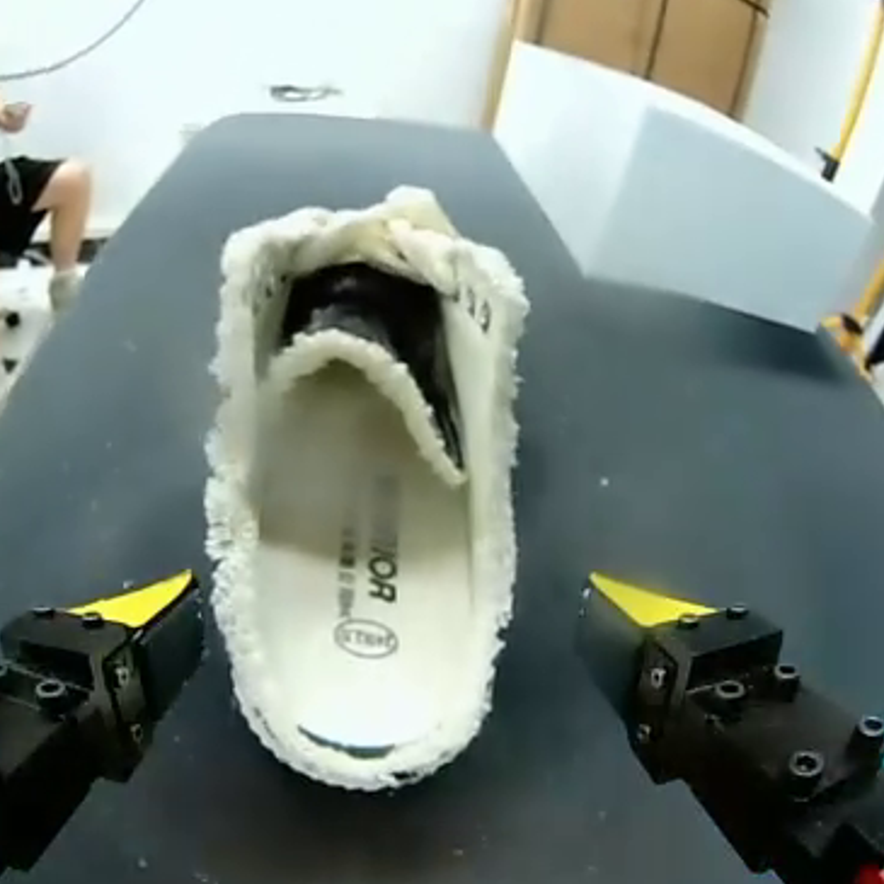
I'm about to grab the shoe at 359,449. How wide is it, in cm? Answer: approximately 7.7cm
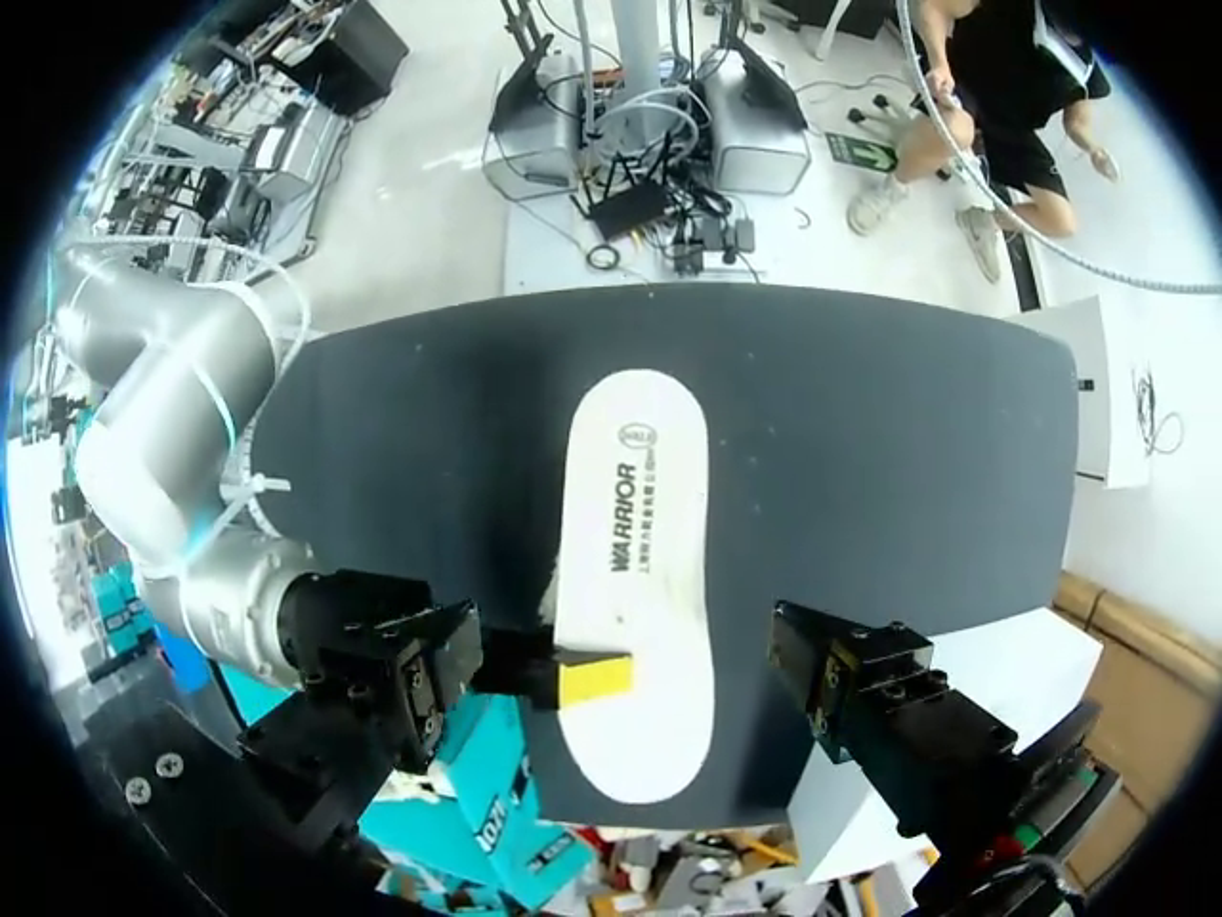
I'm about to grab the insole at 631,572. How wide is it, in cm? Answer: approximately 6.9cm
